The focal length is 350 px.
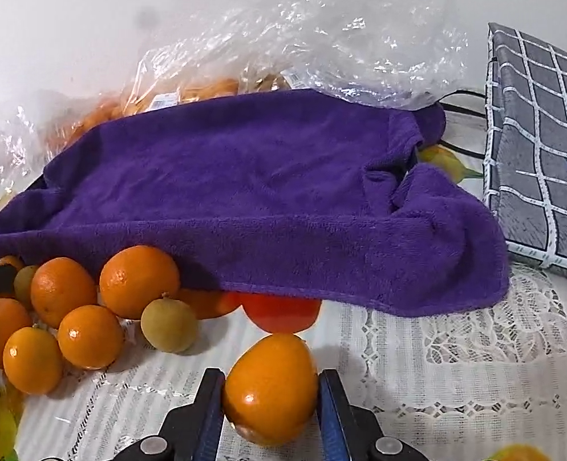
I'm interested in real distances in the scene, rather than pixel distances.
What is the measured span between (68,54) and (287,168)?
1.686 feet

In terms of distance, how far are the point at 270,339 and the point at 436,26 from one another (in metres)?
0.291

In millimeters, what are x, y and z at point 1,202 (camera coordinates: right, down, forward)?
(-357, -53, 343)

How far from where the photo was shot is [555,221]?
0.149 m

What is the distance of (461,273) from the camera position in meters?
0.142

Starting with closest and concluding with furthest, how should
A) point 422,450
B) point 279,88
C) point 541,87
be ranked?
point 422,450
point 541,87
point 279,88

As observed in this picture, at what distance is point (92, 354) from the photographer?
0.133 m

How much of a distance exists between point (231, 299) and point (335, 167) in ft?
0.410

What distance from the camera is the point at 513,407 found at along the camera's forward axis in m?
0.102

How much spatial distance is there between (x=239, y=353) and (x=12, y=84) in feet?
2.423

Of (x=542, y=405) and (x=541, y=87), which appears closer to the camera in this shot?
(x=542, y=405)

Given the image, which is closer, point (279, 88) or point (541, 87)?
point (541, 87)

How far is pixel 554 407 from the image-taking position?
96mm

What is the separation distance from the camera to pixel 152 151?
33.6 cm

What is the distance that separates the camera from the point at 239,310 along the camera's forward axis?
165 millimetres

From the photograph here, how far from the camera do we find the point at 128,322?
16.7 centimetres

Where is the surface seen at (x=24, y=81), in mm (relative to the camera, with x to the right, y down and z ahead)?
(-493, -321, 507)

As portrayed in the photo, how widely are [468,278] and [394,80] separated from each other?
0.686 feet

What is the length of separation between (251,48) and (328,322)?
1.198ft

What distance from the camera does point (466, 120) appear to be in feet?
0.982

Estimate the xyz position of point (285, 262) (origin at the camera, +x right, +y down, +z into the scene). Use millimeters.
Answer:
(1, 14, 158)

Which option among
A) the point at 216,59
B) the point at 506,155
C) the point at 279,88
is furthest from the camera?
the point at 216,59

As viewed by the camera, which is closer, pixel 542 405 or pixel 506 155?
pixel 542 405
